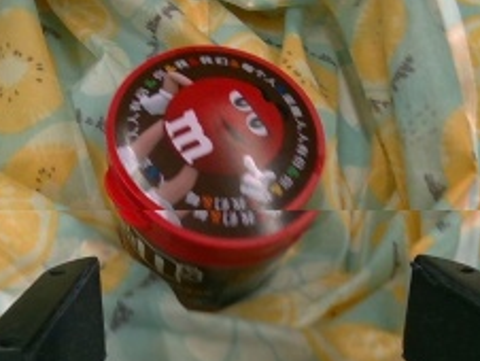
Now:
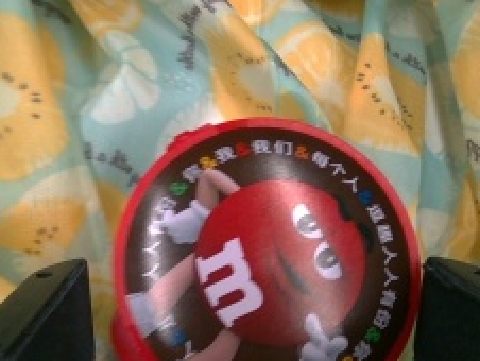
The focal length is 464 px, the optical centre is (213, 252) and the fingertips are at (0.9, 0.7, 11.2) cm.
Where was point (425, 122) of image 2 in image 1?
[341, 100]
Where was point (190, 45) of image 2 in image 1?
[154, 49]
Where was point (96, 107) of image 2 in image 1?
[84, 83]
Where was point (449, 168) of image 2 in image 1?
[364, 136]
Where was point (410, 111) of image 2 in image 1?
[326, 87]
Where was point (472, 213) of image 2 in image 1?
[380, 154]
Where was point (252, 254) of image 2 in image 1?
[203, 119]
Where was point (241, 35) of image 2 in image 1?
[192, 33]
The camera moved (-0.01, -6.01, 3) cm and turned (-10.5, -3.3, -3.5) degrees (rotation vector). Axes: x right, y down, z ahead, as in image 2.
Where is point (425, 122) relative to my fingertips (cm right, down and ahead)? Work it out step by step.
Match in image 1: (341, 100)
Lens distortion: small
Without the rotation = (341, 100) rotated by (10.5, 3.3, 3.5) degrees = (395, 5)
Parallax in y = 5 - 122 = -117 px
Pixels from centre = 5 - 252 = -247 px
Depth = (focal length * move down - pixels from centre * move ahead) / parallax = (464 * (-6.01) - (-247) * 3) / (-117) = (-2788.64 - (-741)) / (-117) = -2047.64 / (-117) = 17.5 cm
Right of the camera = (x - centre x) * depth / focal length = (425 - 213) * 17.5 / 464 = 8.0 cm
Down from the camera = (y - centre y) * depth / focal length = (122 - 252) * 17.5 / 464 = -4.9 cm
From the fingertips = (right, down, depth) - fingertips = (8.0, -4.9, 17.5) - (0.9, 0.7, 11.2) = (7.1, -5.6, 6.3) cm
Is that point where the fingertips would close? no
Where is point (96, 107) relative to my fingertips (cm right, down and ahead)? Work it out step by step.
Match in image 1: (84, 83)
Lens distortion: small
Without the rotation = (84, 83) rotated by (10.5, 3.3, 3.5) degrees = (116, -26)
Parallax in y = -26 - 107 = -133 px
Pixels from centre = -26 - 252 = -278 px
Depth = (focal length * move down - pixels from centre * move ahead) / parallax = (464 * (-6.01) - (-278) * 3) / (-133) = (-2788.64 - (-834)) / (-133) = -1954.64 / (-133) = 14.7 cm
Right of the camera = (x - centre x) * depth / focal length = (96 - 213) * 14.7 / 464 = -3.7 cm
Down from the camera = (y - centre y) * depth / focal length = (107 - 252) * 14.7 / 464 = -4.6 cm
From the fingertips = (right, down, depth) - fingertips = (-3.7, -4.6, 14.7) - (0.9, 0.7, 11.2) = (-4.6, -5.3, 3.5) cm
Is that point where the fingertips would close? no
